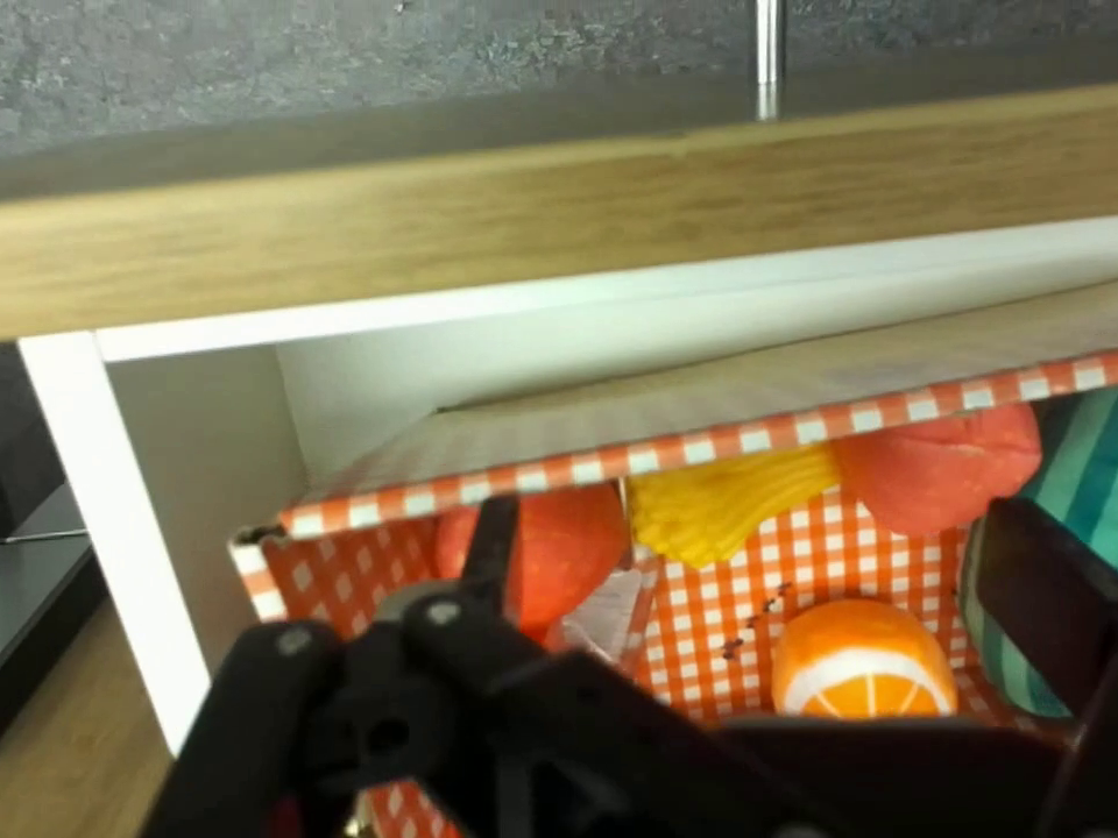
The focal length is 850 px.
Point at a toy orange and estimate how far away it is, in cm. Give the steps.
Pixel: (861, 651)
Opposite edges: (772, 659), (946, 659)
Span in pixels = 946 - 772 = 174 px
True span: about 5.3 cm
Depth = focal length * true span / span in pixels = 850 * 5.3 / 174 = 25.9 cm
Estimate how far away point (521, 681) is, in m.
0.094
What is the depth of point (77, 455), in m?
0.164
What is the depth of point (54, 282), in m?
0.109
